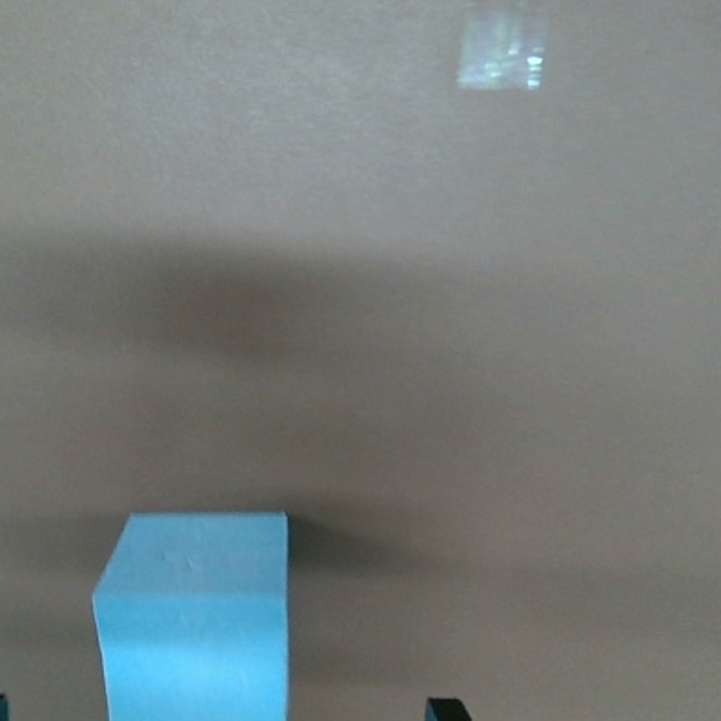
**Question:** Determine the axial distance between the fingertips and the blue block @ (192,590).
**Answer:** 66mm.

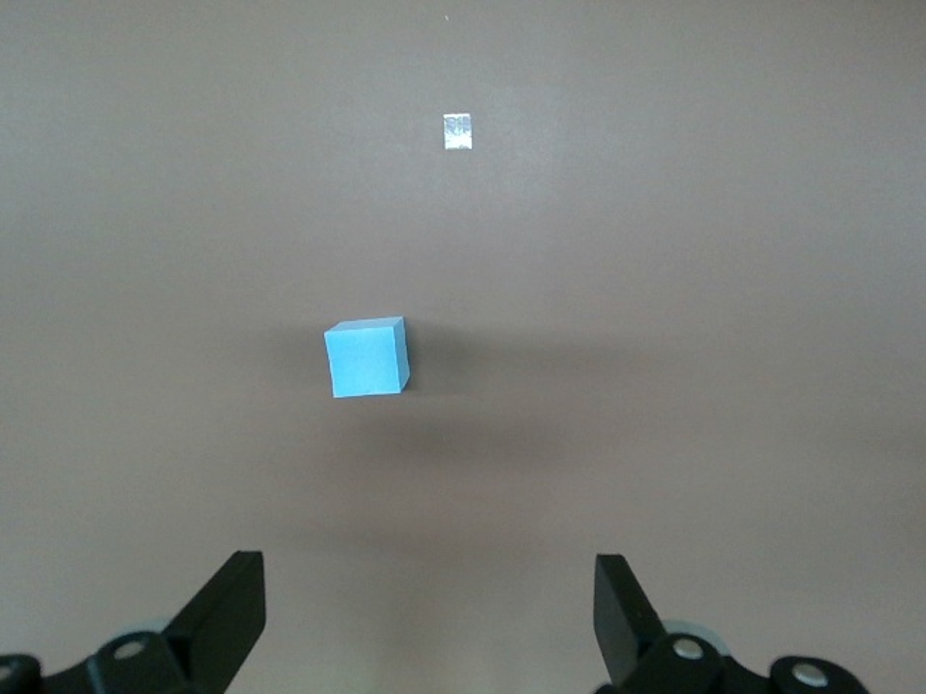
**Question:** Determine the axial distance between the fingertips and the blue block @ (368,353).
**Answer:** 322mm.

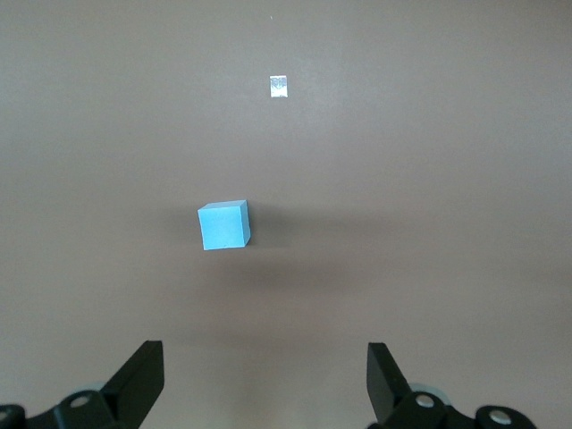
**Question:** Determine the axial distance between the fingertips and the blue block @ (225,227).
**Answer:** 325mm.

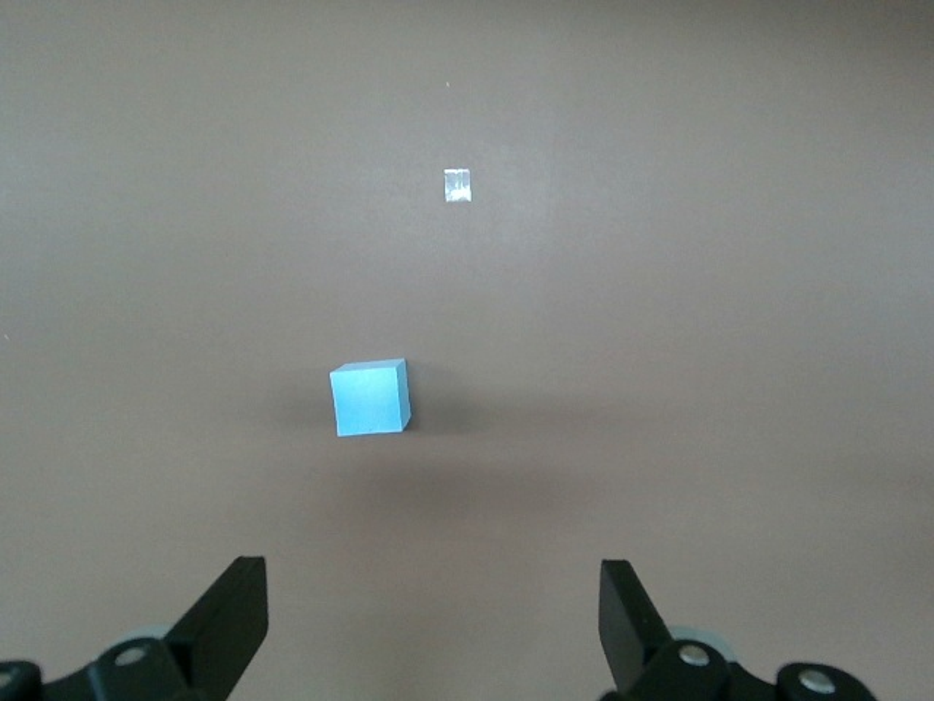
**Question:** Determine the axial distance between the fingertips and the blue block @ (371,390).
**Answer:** 343mm.

